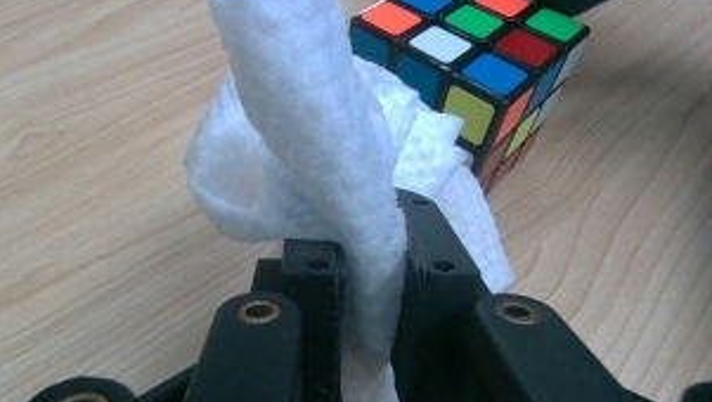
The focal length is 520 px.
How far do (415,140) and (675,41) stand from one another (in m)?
0.249

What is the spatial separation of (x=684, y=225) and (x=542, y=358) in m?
0.169

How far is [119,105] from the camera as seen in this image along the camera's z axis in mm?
203

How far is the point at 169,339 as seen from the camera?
5.61 inches

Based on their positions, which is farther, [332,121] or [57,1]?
[57,1]

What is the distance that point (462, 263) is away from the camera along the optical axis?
8.0 cm

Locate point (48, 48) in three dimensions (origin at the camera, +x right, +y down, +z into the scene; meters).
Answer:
(-0.139, -0.069, 0.221)

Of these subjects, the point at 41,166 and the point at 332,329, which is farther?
the point at 41,166

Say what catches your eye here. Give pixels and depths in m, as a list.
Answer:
- cube [469, 62]: 0.149 m
- crumpled white wipe [329, 154]: 0.077 m

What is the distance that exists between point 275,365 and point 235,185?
4.4 centimetres

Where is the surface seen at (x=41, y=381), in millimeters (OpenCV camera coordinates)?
(-85, 49, 129)

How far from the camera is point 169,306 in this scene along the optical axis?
0.489 ft

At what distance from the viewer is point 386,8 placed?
163mm

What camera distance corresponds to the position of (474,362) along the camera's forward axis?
0.240ft

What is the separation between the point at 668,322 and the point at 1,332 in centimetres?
20.3

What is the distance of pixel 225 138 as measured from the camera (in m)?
0.094

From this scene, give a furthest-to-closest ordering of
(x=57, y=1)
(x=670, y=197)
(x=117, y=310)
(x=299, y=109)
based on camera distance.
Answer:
(x=57, y=1)
(x=670, y=197)
(x=117, y=310)
(x=299, y=109)

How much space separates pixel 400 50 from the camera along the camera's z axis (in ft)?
0.500
